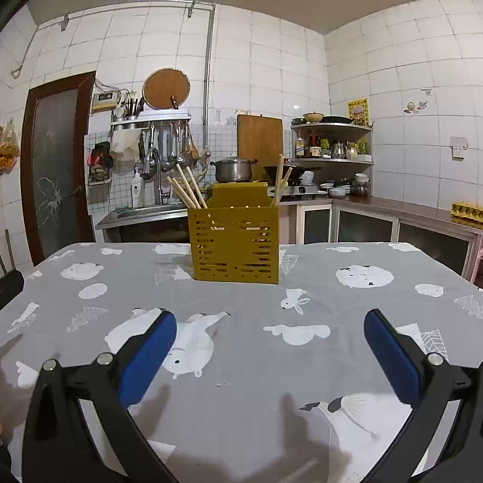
Quick one: is the basket at (234,237) under 300 mm wide? (yes/no)
Answer: yes
Order the basket at (234,237) and the pot at (234,168) by distance to the camera: which is closest?
Answer: the basket
